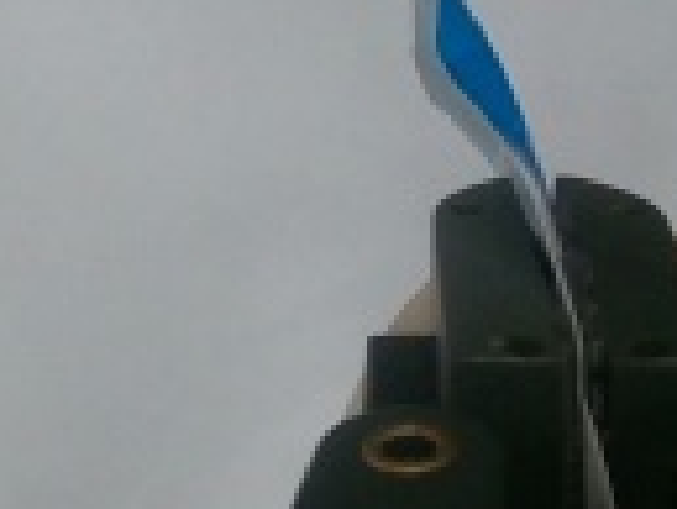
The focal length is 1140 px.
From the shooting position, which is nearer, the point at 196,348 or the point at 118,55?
the point at 196,348

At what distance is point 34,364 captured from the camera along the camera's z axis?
0.243m

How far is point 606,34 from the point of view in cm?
30.2

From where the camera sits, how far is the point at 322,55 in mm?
287

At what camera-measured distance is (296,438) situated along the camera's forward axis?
0.242m

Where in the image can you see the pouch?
(464, 70)

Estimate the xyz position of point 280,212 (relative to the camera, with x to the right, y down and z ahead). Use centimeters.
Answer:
(-1.2, -0.9, 26.6)

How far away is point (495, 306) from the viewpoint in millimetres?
97

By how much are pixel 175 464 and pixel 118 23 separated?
11.1cm

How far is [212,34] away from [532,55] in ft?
0.267

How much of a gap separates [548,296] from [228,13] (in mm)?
206

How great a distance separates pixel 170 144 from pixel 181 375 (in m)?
0.057

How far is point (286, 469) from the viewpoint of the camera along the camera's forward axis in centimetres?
23.9

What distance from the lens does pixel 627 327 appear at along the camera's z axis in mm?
93

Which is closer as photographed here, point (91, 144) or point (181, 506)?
point (181, 506)

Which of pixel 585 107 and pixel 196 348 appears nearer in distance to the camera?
pixel 196 348

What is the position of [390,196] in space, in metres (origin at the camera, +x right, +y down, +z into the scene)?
(0.013, -0.014, 0.271)

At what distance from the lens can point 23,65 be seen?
0.276 meters
